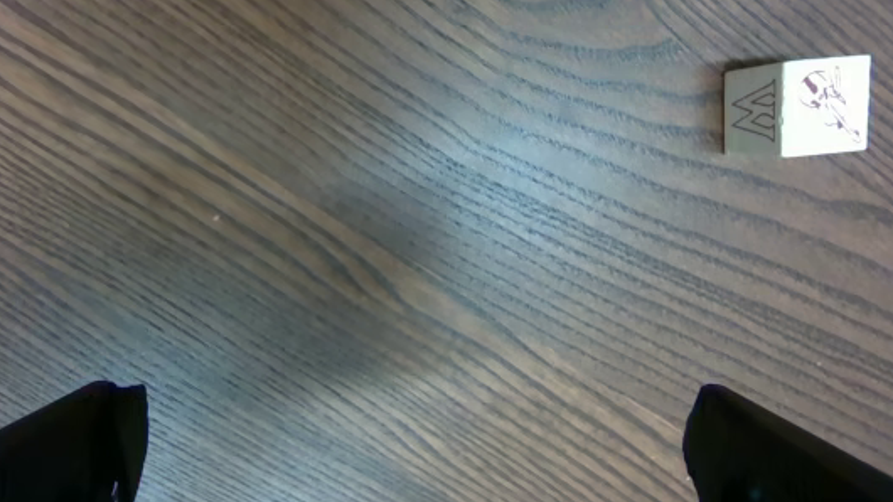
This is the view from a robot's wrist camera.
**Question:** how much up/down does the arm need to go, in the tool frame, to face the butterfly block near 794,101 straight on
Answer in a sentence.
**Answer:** The butterfly block near 794,101 is 3.0 cm up.

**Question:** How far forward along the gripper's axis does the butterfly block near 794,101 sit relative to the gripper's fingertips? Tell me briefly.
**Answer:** About 10.4 cm along the axis.

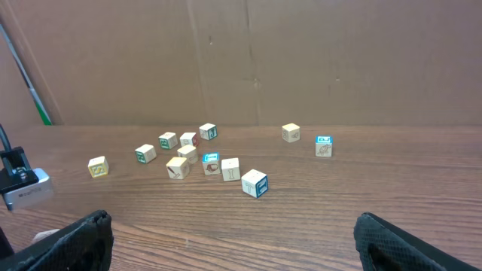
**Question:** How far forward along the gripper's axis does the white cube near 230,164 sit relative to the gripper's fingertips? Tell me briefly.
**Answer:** About 30.4 cm along the axis.

